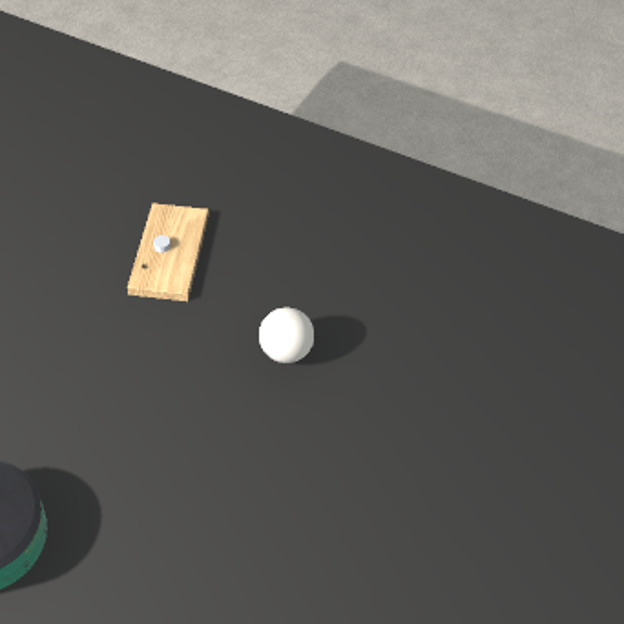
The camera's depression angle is 50°.
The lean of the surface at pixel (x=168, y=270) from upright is 90°.
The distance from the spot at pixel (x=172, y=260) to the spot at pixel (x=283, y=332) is 13.9 cm.
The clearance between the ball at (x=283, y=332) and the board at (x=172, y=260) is 7.4 cm.
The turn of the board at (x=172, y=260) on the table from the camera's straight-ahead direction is 2°.
